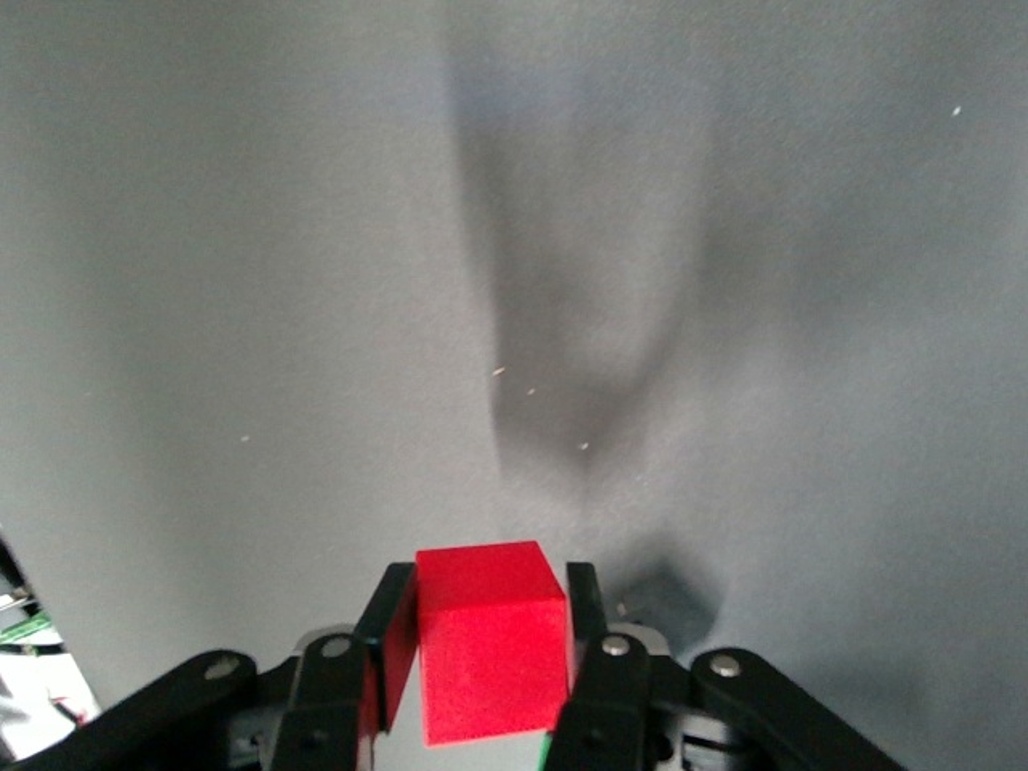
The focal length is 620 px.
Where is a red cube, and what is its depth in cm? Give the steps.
Position in the image: (490, 601)
Edges: (488, 545), (498, 734)
Span in the image = sqrt((498 - 488)**2 + (734 - 545)**2) = 189 px
Physical span ~ 4.4 cm
Depth = focal length * physical span / span in the image = 620 * 4.4 / 189 = 14.4 cm
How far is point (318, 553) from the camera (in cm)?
25.6
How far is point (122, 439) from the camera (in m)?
0.255
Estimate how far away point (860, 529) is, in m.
0.193
